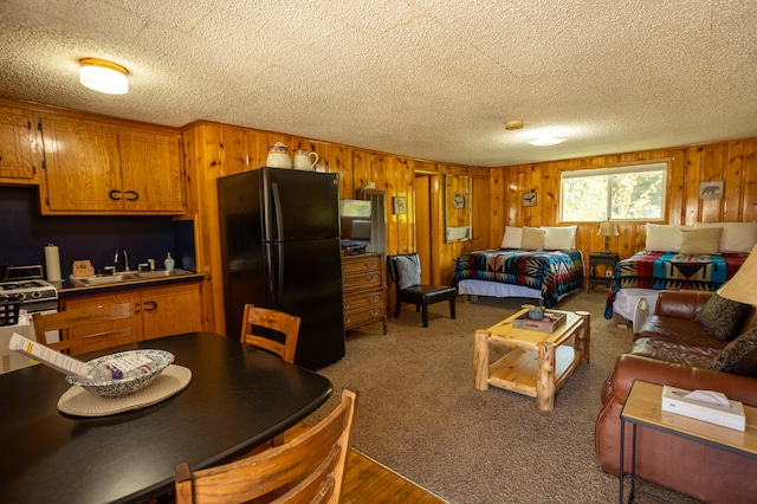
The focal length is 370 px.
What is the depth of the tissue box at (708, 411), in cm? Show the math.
Opposite edges: (661, 394), (745, 416)
Actual size ≈ 31.0 cm
Size in the image = √((745 − 661)² + (416 − 394)²) = 87 px
Depth = focal length × actual size ÷ size in the image = 370 × 31.0 ÷ 87 = 131.8 cm
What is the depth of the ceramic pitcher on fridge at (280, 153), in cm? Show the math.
Opposite edges: (265, 161), (292, 161)
Actual size ≈ 21.3 cm
Size in the image = 292 − 265 = 27 px
Depth = focal length × actual size ÷ size in the image = 370 × 21.3 ÷ 27 = 291.9 cm
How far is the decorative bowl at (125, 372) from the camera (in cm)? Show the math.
Opposite edges: (69, 383), (175, 357)
Actual size ≈ 32.1 cm
Size in the image = √((175 − 69)² + (383 − 357)²) = 109 px
Depth = focal length × actual size ÷ size in the image = 370 × 32.1 ÷ 109 = 109.0 cm
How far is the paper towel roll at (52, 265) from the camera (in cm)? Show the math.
Opposite edges: (51, 243), (54, 282)
Actual size ≈ 30.9 cm
Size in the image = √((54 − 51)² + (282 − 243)²) = 39 px
Depth = focal length × actual size ÷ size in the image = 370 × 30.9 ÷ 39 = 293.2 cm
